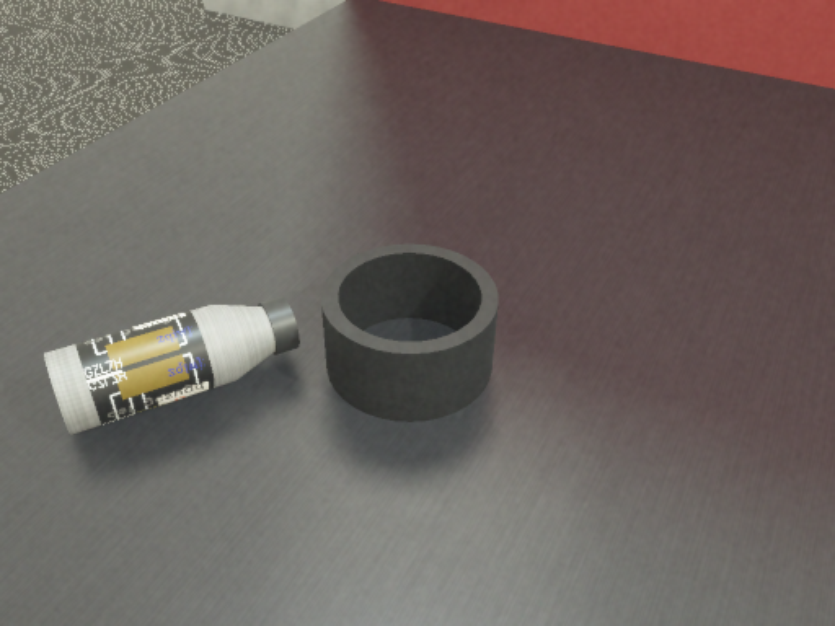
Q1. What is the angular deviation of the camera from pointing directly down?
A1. ~51 deg

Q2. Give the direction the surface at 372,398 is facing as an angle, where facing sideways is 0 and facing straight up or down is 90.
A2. ~0 deg

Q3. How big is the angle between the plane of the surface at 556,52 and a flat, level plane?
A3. ~0 deg

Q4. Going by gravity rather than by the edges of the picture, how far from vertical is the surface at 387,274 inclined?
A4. ~0 deg

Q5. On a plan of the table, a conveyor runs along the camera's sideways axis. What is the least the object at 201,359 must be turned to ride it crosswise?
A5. ~62 deg

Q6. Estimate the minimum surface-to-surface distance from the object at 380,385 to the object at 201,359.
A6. ~1.3 centimeters

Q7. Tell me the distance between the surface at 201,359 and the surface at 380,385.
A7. ~9.2 centimeters

